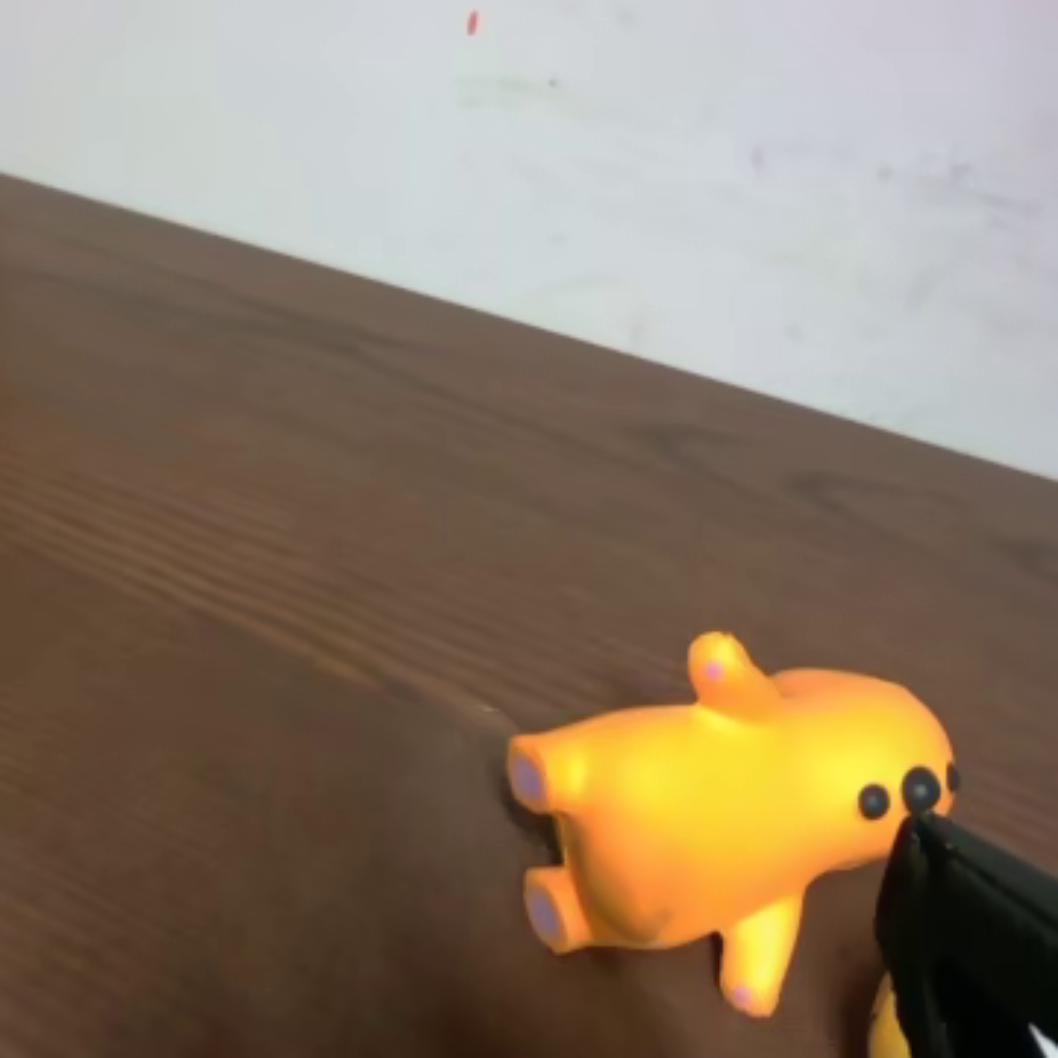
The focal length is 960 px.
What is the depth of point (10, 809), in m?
0.280
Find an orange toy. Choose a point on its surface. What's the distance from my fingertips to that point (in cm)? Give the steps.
Where the fingertips would meet: pixel (403, 868), depth ~ 9.5 cm
Orange toy: pixel (730, 794), depth ~ 24.5 cm
Ahead = object depth - fingertip depth = 24.5 - 9.5 = 15.0 cm
Right of the fingertips ~ 8.2 cm
Down from the fingertips ~ 3.4 cm
Distance = sqrt(ahead**2 + right**2 + down**2) = sqrt(15.0**2 + 8.2**2 + 3.4**2) = 17.4 cm
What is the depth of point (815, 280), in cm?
55.4
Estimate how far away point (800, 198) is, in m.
0.533
